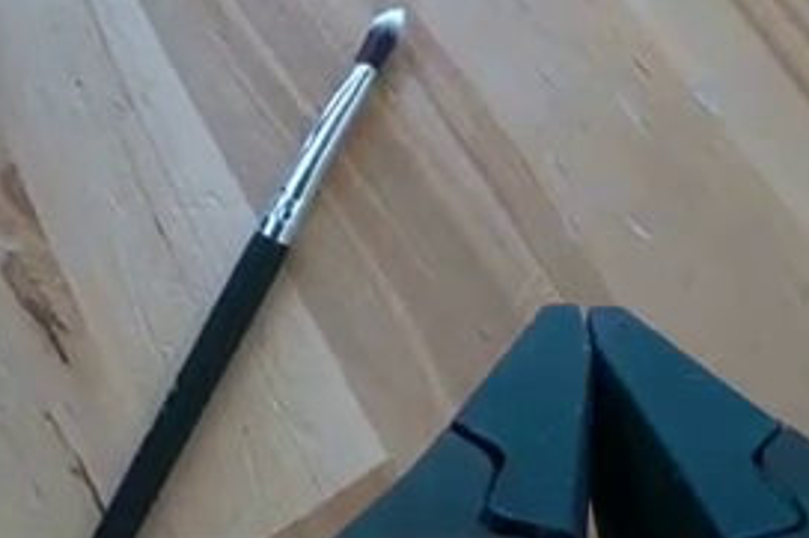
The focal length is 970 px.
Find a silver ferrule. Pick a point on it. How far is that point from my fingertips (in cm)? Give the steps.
Where the fingertips would meet: at (595, 346), depth ≈ 10.9 cm
Silver ferrule: at (292, 203), depth ≈ 19.5 cm
Ahead = object depth - fingertip depth = 19.5 - 10.9 = 8.6 cm
Right of the fingertips ≈ -5.3 cm
Down from the fingertips ≈ -1.4 cm
Total distance = sqrt(ahead^2 + right^2 + down^2) = sqrt(8.6^2 + (-5.3)^2 + (-1.4)^2) = 10.2 cm
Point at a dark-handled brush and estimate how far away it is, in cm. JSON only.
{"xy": [254, 277], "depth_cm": 19.2}
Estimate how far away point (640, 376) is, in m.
0.09
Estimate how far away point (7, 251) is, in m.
0.21
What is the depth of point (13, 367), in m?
0.20
